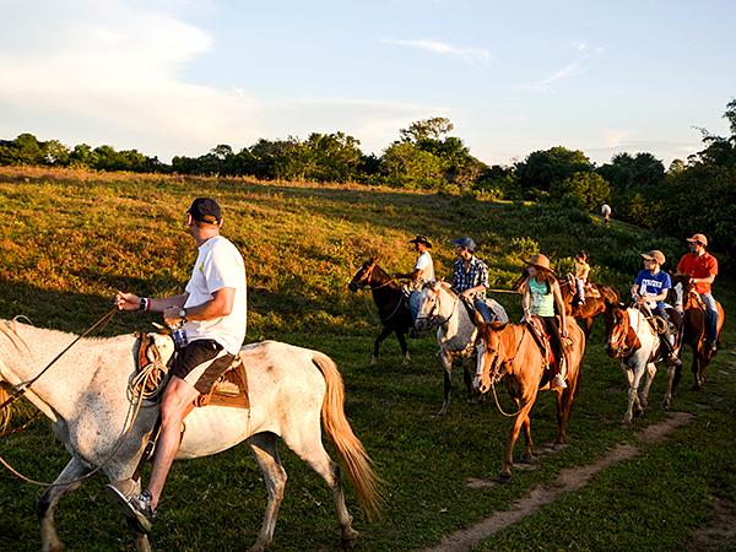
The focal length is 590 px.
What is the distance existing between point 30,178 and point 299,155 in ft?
96.2

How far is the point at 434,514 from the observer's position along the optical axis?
20.8ft

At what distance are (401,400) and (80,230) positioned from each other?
13.2 metres

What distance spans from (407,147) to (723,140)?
90.1 ft

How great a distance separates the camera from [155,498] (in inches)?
171

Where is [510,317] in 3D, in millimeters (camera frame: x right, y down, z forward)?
(4446, 1278, 18375)

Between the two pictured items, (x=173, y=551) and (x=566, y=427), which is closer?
(x=173, y=551)

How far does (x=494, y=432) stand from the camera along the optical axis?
912cm

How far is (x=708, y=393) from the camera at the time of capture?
40.9 feet

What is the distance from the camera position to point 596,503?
6797 millimetres

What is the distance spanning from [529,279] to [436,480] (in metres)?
3.54

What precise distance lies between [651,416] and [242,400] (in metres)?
8.52

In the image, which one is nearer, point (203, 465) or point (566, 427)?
point (203, 465)

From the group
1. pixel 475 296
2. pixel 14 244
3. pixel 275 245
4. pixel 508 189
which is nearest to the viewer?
pixel 475 296

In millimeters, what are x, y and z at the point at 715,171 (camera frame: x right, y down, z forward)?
(19393, -5849, 32938)

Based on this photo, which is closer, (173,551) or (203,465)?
(173,551)

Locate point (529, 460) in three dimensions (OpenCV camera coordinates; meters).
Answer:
(2.21, 2.53, 8.11)

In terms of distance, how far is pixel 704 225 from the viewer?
95.0 ft

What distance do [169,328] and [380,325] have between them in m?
12.3

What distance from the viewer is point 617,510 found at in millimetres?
6699

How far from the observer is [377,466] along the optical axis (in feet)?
24.8

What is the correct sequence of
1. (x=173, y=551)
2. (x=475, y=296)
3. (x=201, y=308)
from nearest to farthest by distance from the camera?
(x=201, y=308), (x=173, y=551), (x=475, y=296)

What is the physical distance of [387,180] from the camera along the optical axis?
175 feet
